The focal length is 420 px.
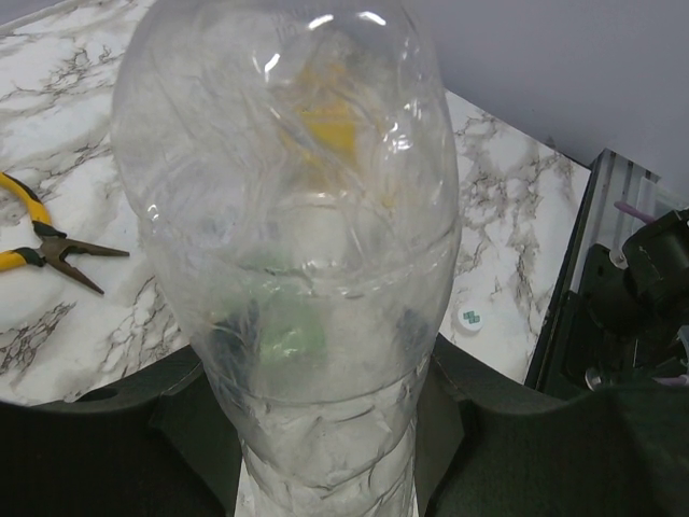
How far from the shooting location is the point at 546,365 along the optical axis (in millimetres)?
429

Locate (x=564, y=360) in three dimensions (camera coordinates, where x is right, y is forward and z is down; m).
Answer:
(0.222, 0.430, 0.099)

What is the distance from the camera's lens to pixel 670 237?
1.184 feet

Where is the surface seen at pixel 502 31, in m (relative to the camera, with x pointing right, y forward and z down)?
(0.221, 0.600, -0.333)

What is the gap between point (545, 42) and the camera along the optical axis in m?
0.585

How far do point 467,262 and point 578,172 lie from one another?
0.278m

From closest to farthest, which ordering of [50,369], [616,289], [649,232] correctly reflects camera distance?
1. [50,369]
2. [649,232]
3. [616,289]

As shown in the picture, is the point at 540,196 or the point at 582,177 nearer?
the point at 540,196

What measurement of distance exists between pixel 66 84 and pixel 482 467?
1.927ft

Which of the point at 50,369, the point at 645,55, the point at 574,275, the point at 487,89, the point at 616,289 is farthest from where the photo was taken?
the point at 487,89

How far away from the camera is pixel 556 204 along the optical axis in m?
0.565

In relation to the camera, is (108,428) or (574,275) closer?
(108,428)

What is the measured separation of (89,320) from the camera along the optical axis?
349mm

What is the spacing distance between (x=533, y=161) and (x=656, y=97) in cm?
17.5

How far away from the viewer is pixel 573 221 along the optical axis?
55.5cm

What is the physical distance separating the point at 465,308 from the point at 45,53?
1.862ft

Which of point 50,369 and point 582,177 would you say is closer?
point 50,369

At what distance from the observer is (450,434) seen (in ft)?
0.254

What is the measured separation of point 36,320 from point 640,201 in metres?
0.741

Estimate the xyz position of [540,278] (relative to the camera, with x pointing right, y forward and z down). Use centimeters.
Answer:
(22.5, 49.0, 1.7)

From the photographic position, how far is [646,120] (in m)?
0.591

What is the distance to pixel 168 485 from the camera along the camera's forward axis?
7.1cm

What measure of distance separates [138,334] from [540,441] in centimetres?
36.5
